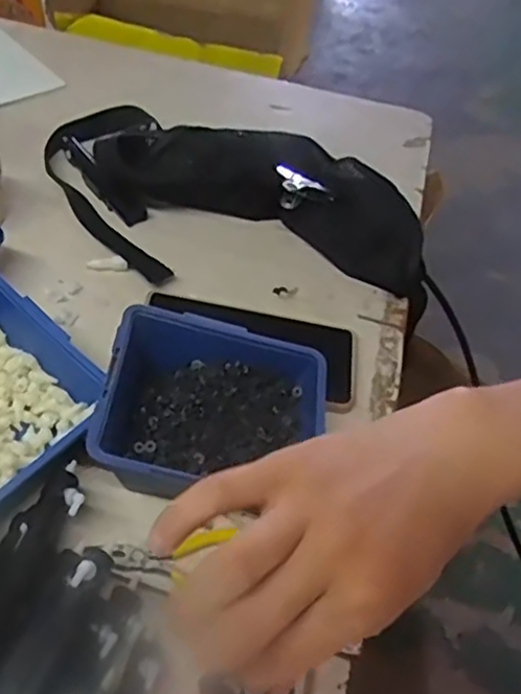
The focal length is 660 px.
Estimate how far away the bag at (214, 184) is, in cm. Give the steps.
Edge pixels: (47, 172), (423, 238)
True size ≈ 33.3 cm
Size in pixels = √((423 − 47)² + (238 − 172)²) = 382 px
Distance from the camera = focal length × true size / size in pixels = 660 × 33.3 / 382 = 57.5 cm
